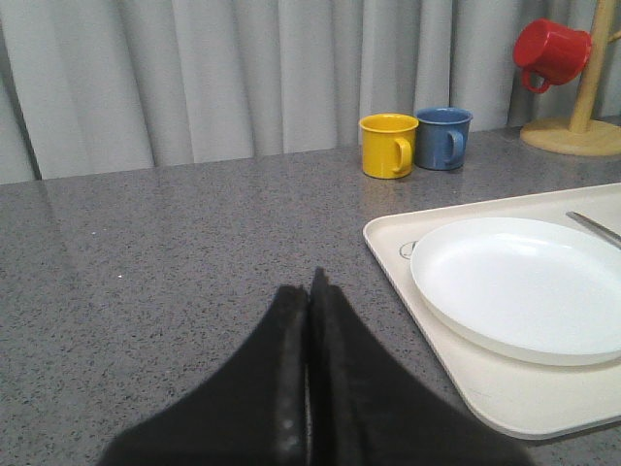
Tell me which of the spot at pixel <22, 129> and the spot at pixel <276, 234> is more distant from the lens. spot at pixel <22, 129>
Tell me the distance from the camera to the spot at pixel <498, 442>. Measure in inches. 2.4
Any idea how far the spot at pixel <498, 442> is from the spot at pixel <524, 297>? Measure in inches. 14.6
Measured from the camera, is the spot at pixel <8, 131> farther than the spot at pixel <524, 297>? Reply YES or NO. YES
